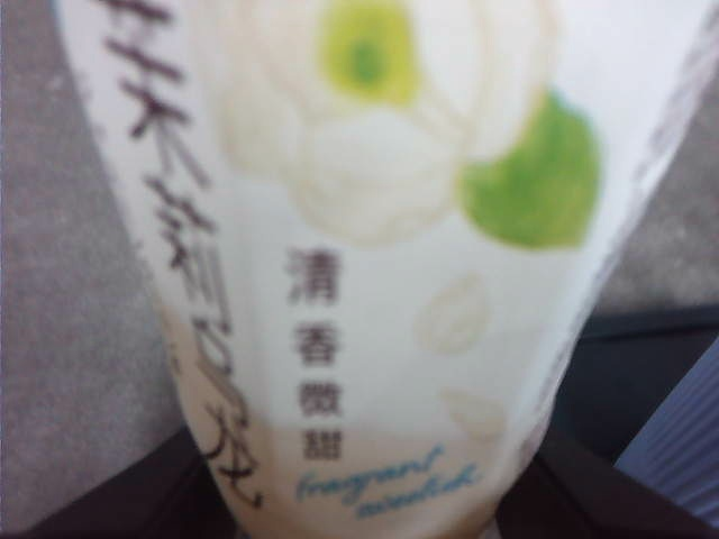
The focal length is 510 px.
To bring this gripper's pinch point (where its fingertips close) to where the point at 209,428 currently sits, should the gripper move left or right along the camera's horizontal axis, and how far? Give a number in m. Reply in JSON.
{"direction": "left", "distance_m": 0.022}

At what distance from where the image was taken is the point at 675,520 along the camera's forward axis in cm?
6.7

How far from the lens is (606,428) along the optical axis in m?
0.20

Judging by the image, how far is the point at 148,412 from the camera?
0.628 ft

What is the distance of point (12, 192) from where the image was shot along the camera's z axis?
0.845ft

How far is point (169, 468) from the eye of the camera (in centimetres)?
8.3

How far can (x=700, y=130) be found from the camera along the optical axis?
14.87 inches

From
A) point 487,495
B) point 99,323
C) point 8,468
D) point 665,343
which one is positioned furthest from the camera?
point 665,343

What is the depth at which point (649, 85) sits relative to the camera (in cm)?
4.7

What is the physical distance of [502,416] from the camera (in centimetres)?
6.6

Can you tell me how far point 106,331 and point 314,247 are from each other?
0.645 ft

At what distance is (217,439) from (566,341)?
0.05m

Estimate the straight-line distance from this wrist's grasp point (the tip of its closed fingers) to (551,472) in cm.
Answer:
5.1

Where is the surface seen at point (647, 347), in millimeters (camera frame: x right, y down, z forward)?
(130, 36, 238)

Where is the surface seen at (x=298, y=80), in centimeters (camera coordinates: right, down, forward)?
(-0.6, -1.5, 4.1)

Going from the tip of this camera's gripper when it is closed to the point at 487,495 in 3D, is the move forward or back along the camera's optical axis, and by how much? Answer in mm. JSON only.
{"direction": "back", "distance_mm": 48}

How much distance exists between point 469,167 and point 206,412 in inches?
1.80

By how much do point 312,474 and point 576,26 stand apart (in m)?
0.06

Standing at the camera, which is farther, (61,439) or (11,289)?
(11,289)

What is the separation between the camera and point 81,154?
0.925 ft

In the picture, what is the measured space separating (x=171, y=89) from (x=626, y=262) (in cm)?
27.9

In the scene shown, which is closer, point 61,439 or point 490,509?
point 490,509

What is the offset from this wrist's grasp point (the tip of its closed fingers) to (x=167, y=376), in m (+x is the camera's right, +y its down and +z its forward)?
(-0.080, 0.012, 0.079)

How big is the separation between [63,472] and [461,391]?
172 millimetres

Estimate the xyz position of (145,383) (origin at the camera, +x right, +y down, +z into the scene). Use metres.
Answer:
(-0.086, 0.044, 0.199)

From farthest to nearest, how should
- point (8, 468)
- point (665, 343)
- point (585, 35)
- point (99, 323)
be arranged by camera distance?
point (665, 343) > point (99, 323) > point (8, 468) > point (585, 35)

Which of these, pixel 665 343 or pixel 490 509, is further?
pixel 665 343
